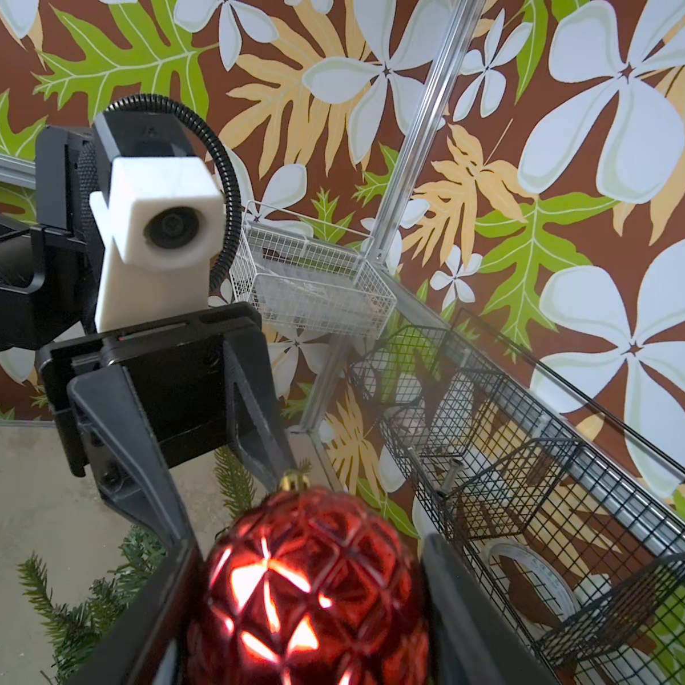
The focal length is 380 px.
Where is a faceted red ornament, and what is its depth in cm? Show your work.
Position in the image: (309, 615)
Edges: (207, 586), (422, 586)
Size in pixels = 422 - 207 = 215 px
True size ≈ 4.3 cm
Depth = focal length * true size / size in pixels = 380 * 4.3 / 215 = 7.6 cm
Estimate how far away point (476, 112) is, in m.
0.59
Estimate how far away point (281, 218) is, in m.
0.70
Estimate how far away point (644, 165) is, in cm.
38.2
